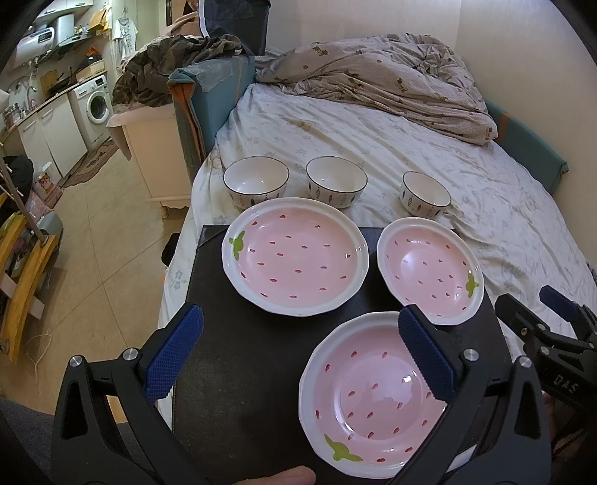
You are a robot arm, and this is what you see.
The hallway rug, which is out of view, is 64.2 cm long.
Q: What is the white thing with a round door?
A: A washing machine
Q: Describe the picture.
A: Pink strawberry-patterned plates and three bowls are set out on a dark board and a bed, with robot grippers in front and a kitchen area in the background.
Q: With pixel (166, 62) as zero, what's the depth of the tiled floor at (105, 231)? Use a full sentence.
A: The distance from the camera to the tiled floor at (105, 231) minus the distance to pixel (166, 62) comes out to 46.1 cm.
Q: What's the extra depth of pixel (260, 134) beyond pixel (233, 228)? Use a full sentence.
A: Compared with pixel (233, 228), pixel (260, 134) is farther from the lens by 23.8 cm.
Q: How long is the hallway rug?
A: 64.2 cm
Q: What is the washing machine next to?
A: The washing machine is next to the white kitchen cabinets.
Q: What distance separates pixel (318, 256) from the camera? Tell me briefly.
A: The camera sees pixel (318, 256) at a depth of 32.3 cm.
